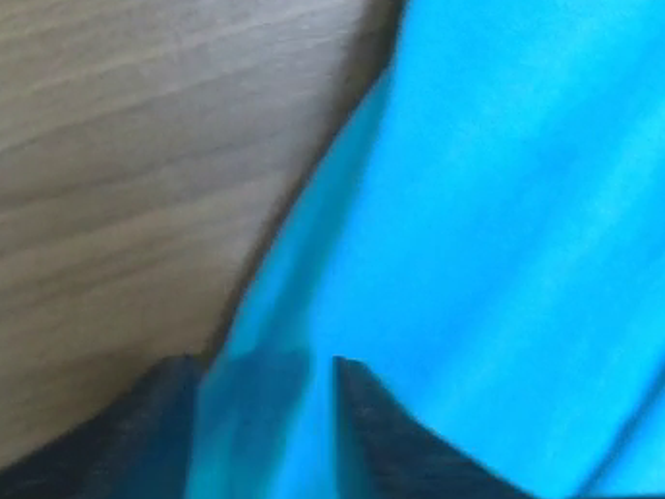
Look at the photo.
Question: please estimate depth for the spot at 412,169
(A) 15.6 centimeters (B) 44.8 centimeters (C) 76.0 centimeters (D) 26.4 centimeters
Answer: A

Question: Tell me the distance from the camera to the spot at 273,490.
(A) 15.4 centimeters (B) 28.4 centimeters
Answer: A

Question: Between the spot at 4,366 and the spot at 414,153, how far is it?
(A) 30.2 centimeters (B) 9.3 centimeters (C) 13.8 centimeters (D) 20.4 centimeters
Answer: B

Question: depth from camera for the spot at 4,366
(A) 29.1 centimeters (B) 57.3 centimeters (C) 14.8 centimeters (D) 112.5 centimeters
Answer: C

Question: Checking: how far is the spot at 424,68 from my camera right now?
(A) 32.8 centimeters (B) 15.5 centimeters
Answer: B

